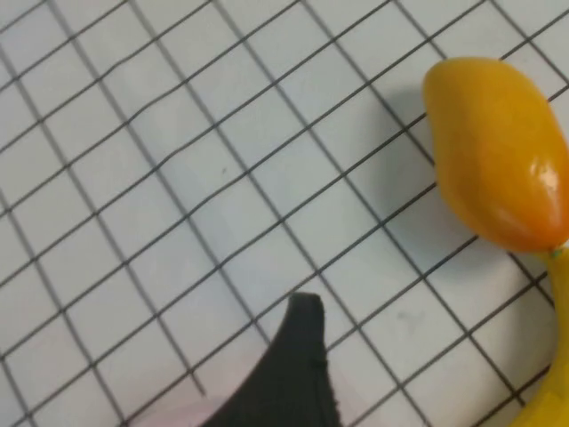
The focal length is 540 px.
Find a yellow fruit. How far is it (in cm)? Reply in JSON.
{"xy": [500, 149], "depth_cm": 25.6}
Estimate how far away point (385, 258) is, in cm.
32.4
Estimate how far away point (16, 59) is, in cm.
38.9
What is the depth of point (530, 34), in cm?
34.5
